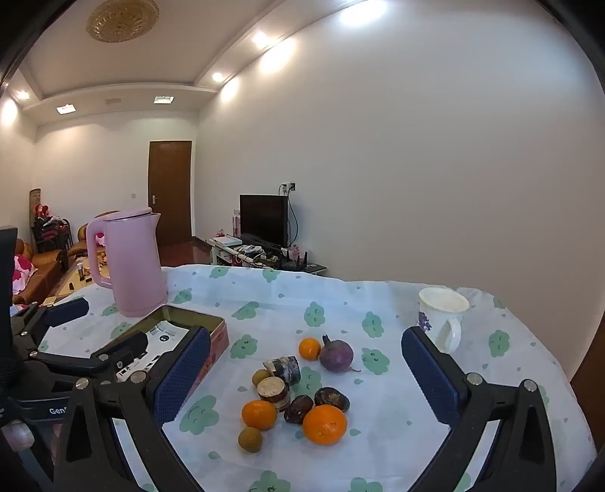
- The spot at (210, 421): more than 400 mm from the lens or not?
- no
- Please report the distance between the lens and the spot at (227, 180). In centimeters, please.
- Roughly 282.3 cm from the viewpoint.
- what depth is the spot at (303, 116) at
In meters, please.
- Its depth is about 1.709 m.
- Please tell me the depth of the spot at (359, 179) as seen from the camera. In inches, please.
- Close to 57.6 in.
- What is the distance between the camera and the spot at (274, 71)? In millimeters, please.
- About 1863 mm from the camera.
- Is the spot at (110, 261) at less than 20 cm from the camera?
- no
